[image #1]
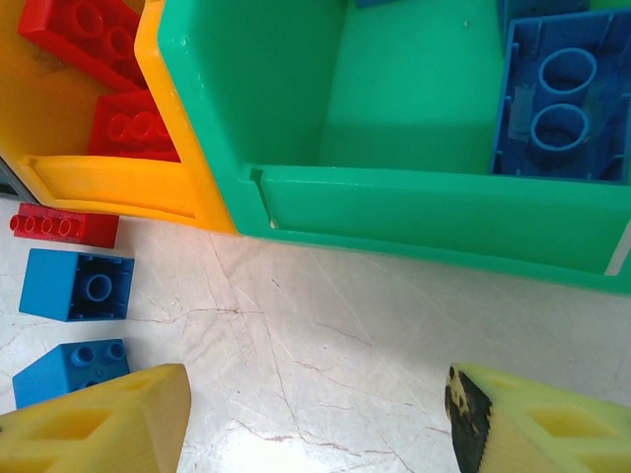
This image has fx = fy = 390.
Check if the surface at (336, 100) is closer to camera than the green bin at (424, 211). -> Nope
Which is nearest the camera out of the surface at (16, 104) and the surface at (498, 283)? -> surface at (498, 283)
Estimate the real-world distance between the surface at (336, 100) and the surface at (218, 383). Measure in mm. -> 130
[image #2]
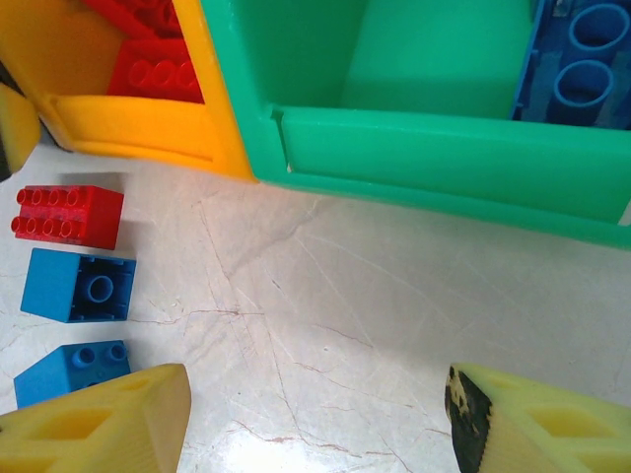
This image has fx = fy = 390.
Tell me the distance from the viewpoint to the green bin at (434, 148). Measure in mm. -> 100
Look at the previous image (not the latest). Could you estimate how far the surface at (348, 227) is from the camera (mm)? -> 110
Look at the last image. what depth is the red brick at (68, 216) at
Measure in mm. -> 203
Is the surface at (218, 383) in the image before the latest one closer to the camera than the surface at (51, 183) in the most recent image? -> Yep
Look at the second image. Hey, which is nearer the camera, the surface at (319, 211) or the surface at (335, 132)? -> surface at (335, 132)
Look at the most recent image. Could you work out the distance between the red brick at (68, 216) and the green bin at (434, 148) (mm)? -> 191
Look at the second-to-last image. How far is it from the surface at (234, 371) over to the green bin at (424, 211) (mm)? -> 111
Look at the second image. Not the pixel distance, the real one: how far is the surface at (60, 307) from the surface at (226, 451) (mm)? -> 99
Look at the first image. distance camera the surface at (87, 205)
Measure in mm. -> 169
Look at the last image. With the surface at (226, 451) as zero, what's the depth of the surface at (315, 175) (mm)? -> -38
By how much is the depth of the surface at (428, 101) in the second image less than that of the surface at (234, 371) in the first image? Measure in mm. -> 23
